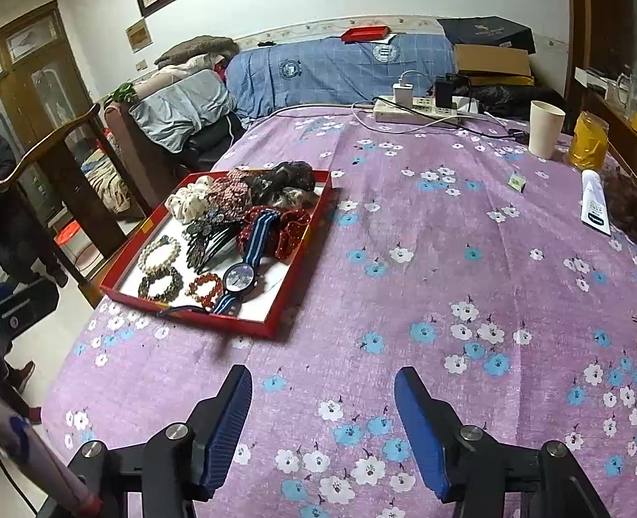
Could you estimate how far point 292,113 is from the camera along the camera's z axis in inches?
28.98

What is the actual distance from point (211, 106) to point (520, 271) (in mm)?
1901

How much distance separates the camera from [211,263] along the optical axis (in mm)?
371

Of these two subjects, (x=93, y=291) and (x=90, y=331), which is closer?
(x=90, y=331)

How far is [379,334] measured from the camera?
27.8 cm

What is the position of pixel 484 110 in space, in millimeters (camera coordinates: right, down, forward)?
(692, -648, 1056)

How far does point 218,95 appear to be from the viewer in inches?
67.72

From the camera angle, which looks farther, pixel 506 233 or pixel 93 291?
pixel 93 291

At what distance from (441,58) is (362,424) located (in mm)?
1691

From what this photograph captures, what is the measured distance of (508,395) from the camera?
0.21 metres

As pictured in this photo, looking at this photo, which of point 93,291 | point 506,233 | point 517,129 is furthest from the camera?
point 93,291

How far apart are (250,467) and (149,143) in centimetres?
185.5

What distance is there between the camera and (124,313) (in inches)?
13.57

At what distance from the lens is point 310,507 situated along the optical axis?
0.18 meters

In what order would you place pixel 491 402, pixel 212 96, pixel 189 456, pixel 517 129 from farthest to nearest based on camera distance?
pixel 212 96 → pixel 517 129 → pixel 491 402 → pixel 189 456

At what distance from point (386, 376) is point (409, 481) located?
0.09 metres

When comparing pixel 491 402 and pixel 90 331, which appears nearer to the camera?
pixel 491 402

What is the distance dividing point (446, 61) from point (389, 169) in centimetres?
130.5

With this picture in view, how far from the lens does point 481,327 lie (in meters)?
0.26

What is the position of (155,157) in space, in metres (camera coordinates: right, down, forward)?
(-0.987, -0.644, 1.621)

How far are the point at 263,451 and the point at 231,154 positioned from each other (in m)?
0.57

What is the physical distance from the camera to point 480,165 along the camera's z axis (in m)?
0.45

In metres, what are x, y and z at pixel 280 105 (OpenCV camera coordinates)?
(-0.233, -0.953, 1.722)
